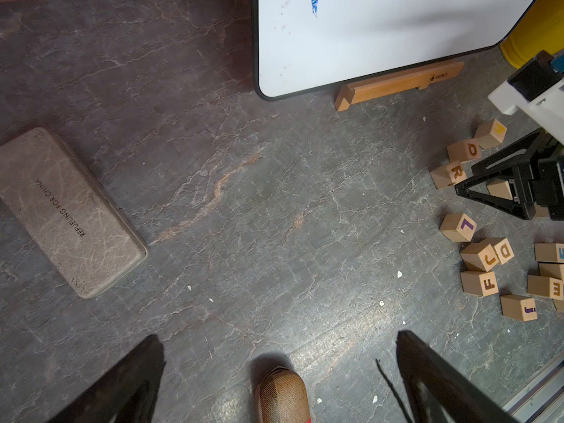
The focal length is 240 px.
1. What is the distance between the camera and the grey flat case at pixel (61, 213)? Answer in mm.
Approximately 229 mm.
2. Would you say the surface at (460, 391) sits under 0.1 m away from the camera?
Yes.
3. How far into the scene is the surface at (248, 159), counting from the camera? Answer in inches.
Approximately 12.4 in.
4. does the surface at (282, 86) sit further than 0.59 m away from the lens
No.
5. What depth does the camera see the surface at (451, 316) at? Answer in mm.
Approximately 364 mm.
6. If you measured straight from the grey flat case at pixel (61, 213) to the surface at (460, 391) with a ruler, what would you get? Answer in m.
Approximately 0.313 m.
